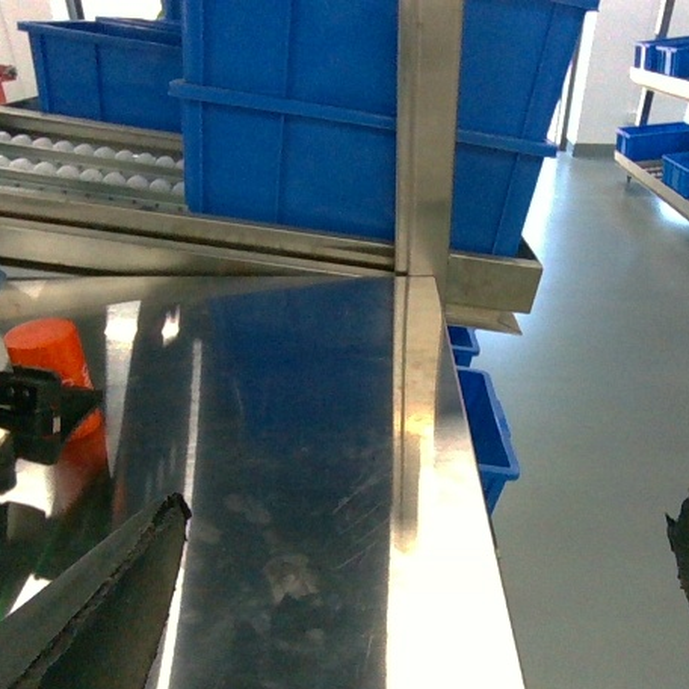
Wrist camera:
- How far is it, along the gripper's heading, from the fingertips to the capacitor at (47,349) in centimeters? No need to be exact.
= 29
- I need to line up with the capacitor at (47,349). How far sideways in centimeters? No need to be exact. Count left as positive.
= 24
